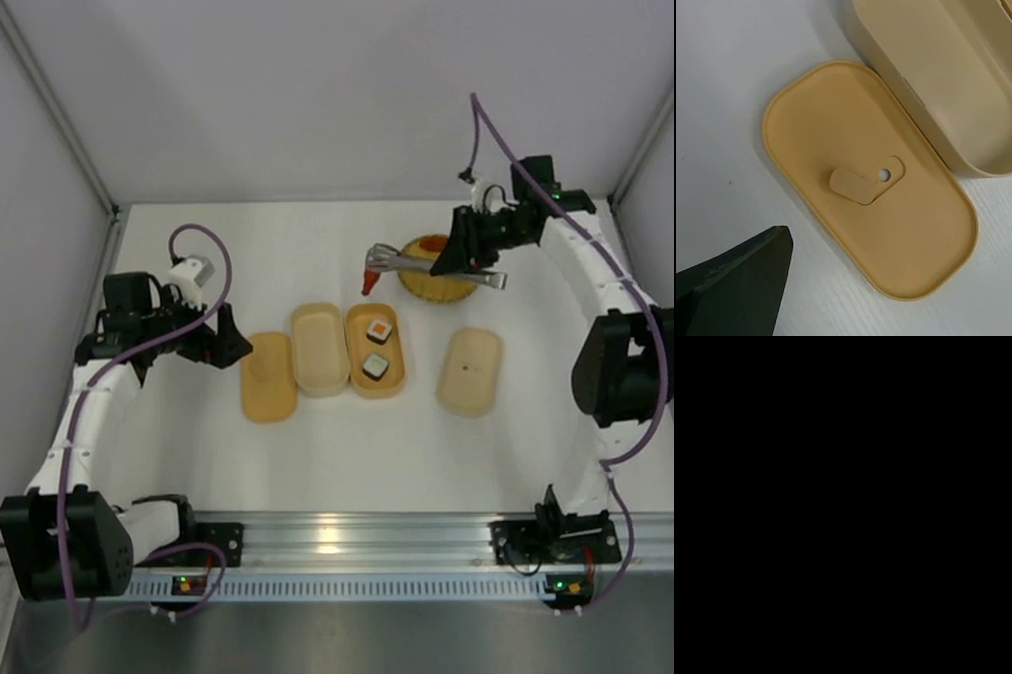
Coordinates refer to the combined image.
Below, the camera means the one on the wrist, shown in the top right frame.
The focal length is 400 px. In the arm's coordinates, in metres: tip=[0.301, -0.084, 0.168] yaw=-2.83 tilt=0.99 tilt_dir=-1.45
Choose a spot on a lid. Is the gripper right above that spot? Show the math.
Lid: pixel (874, 235)
Where the gripper would land: (847, 229)
Gap right in the image ≈ 0.021 m
Gap up in the image ≈ -0.005 m
Image right, in the arm's axes = (cos(yaw), sin(yaw)) = (cos(-2.83), sin(-2.83)) = (-0.952, -0.307)
Image up, in the arm's axes = (-sin(yaw), cos(yaw)) = (0.307, -0.952)
Move = gap right * image right + gap up * image up = 0.021 * (-0.952, -0.307) + (-0.005) * (0.307, -0.952) = (-0.022, -0.002) m
Target = tip + move = (0.301, -0.084) + (-0.022, -0.002) = (0.279, -0.086) m
Length of the move = sqrt((-0.022)^2 + (-0.002)^2) = 0.022 m
Lined up (within 0.02 m)? 0.022 >= 0.02, so no
